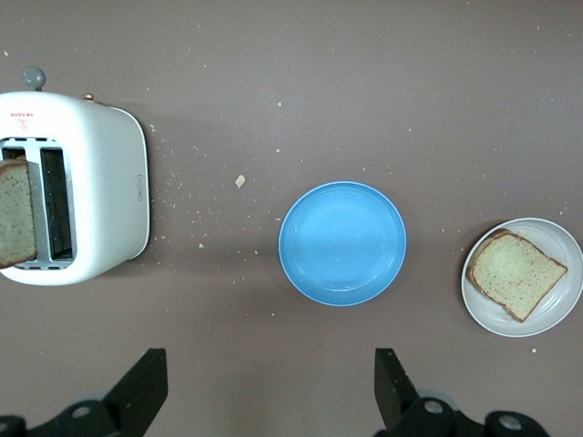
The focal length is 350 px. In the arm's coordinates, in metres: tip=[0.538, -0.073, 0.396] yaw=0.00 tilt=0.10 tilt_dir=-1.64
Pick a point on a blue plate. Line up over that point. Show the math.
Blue plate: pixel (342, 236)
Going straight down, the gripper lands at: (289, 217)
Gap right in the image ~ 0.084 m
Gap up in the image ~ -0.036 m
Image right, in the arm's axes = (cos(yaw), sin(yaw)) = (cos(0.00), sin(0.00)) = (1.000, 0.000)
Image up, in the arm's axes = (-sin(yaw), cos(yaw)) = (0.000, 1.000)
Move = gap right * image right + gap up * image up = 0.084 * (1.000, 0.000) + (-0.036) * (0.000, 1.000) = (0.084, -0.036) m
Goal = tip + move = (0.538, -0.073) + (0.084, -0.036) = (0.622, -0.109) m
Length of the move = sqrt(0.084**2 + (-0.036)**2) = 0.091 m
Lined up before moving (within 0.02 m)? 0.091 >= 0.02, so no
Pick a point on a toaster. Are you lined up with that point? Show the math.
Toaster: pixel (82, 146)
Going straight down, the gripper lands at: (289, 217)
Gap right in the image ~ -0.222 m
Gap up in the image ~ 0.108 m
Image right, in the arm's axes = (cos(yaw), sin(yaw)) = (cos(0.00), sin(0.00)) = (1.000, 0.000)
Image up, in the arm's axes = (-sin(yaw), cos(yaw)) = (0.000, 1.000)
Move = gap right * image right + gap up * image up = -0.222 * (1.000, 0.000) + 0.108 * (0.000, 1.000) = (-0.222, 0.108) m
Goal = tip + move = (0.538, -0.073) + (-0.222, 0.108) = (0.316, 0.035) m
Length of the move = sqrt((-0.222)**2 + 0.108**2) = 0.247 m
Lined up (within 0.02 m)? 0.247 >= 0.02, so no
